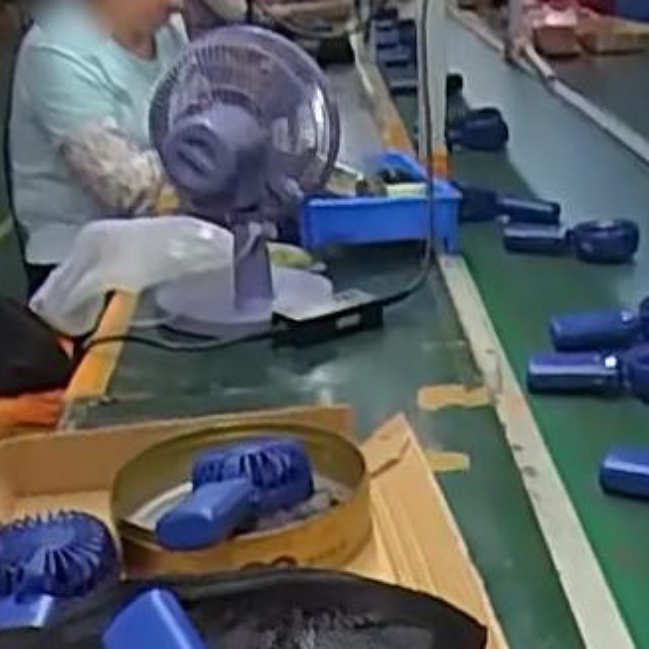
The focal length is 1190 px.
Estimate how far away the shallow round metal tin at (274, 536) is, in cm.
85.5
